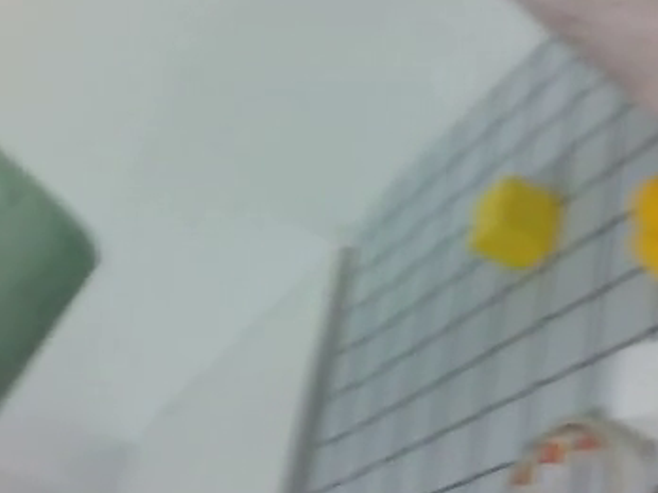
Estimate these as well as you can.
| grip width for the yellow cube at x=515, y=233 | 4.5 centimeters |
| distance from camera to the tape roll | 49.3 centimeters |
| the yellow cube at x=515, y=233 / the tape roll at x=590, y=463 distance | 16.1 centimeters |
